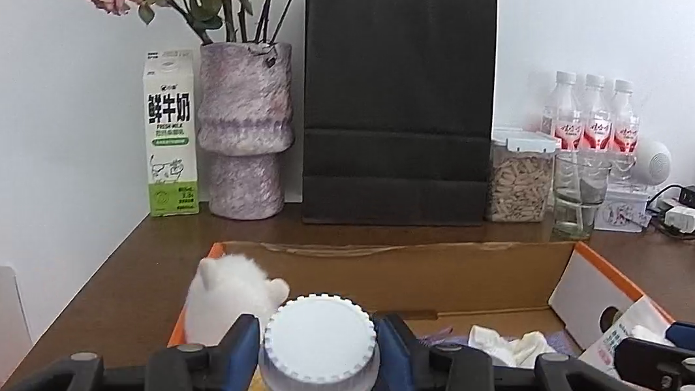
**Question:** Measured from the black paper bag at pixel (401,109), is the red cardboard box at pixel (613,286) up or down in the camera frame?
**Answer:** Down.

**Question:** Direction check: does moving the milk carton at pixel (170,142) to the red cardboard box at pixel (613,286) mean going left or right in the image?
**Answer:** Right.

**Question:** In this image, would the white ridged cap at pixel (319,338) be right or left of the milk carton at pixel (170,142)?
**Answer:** Right.

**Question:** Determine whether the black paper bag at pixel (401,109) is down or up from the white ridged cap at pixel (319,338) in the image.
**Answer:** Up.

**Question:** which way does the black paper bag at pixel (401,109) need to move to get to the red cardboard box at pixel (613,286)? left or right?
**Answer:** Right.

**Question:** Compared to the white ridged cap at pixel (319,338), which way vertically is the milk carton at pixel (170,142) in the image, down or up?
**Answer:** Up.

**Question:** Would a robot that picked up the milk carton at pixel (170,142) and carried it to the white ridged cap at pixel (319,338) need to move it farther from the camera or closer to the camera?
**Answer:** Closer.

